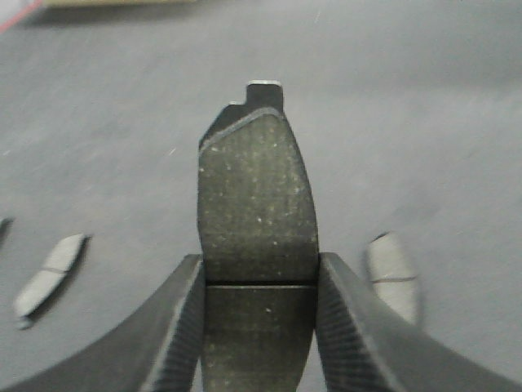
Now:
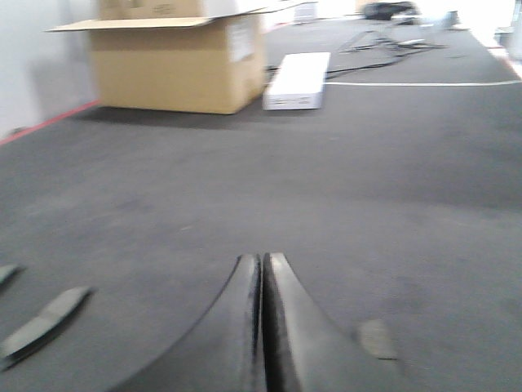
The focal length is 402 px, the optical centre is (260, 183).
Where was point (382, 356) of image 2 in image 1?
[397, 274]
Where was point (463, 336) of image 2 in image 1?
[476, 241]
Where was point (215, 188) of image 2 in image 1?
[197, 98]
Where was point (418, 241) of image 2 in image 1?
[424, 137]
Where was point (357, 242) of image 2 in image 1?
[359, 146]
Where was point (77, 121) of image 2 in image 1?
[26, 28]
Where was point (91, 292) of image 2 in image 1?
[90, 237]
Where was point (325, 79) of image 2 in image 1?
out of view
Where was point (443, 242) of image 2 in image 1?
[450, 135]
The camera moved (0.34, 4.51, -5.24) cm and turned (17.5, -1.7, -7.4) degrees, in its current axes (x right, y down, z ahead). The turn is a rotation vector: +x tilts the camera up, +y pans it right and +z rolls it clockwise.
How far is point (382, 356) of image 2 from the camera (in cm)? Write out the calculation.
In image 1: (397, 274)
Lens distortion: small
Corrected for the turn = (397, 274) rotated by (-17.5, 1.7, 7.4) degrees = (407, 441)
Parallax in y = 441 - 356 = 85 px
Pixels from centre = 441 - 183 = 258 px
Depth = (focal length · move down - pixels from centre · move ahead) / parallax = (402 · 4.51 - 258 · (-5.24)) / 85 = (1813.02 - (-1351.92)) / 85 = 3164.94 / 85 = 37.2 cm
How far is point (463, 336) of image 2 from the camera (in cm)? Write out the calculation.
In image 1: (476, 241)
Lens distortion: small
Corrected for the turn = (476, 241) rotated by (-17.5, 1.7, 7.4) degrees = (498, 412)
Parallax in y = 412 - 336 = 76 px
Pixels from centre = 412 - 183 = 229 px
Depth = (focal length · move down - pixels from centre · move ahead) / parallax = (402 · 4.51 - 229 · (-5.24)) / 76 = (1813.02 - (-1199.96)) / 76 = 3012.98 / 76 = 39.6 cm
